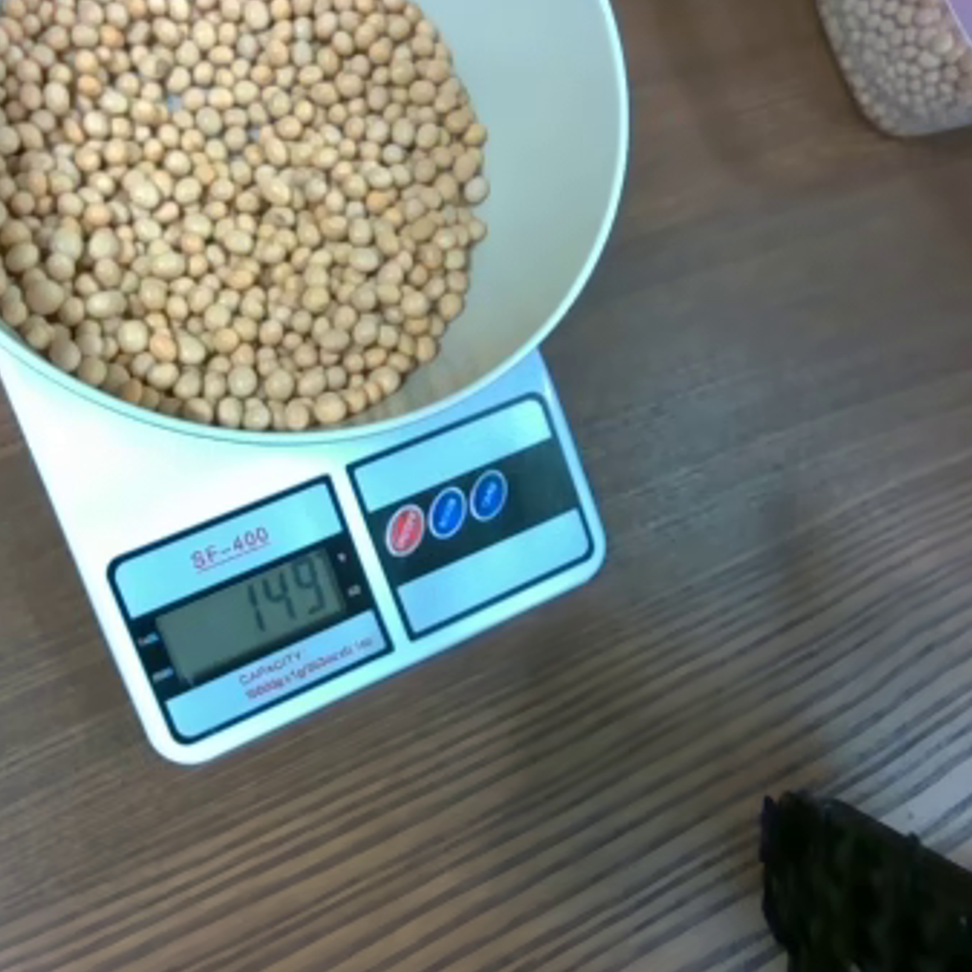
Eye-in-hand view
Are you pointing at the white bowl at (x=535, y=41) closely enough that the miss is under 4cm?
No.

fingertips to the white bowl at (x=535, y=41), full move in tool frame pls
Shift 4.6cm to the right, 7.4cm up and 19.4cm forward.

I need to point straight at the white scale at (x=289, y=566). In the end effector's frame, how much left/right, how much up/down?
You'd move 1.8cm to the left and 6.1cm down.

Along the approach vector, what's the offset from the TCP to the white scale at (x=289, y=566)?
16.1cm along the approach axis.

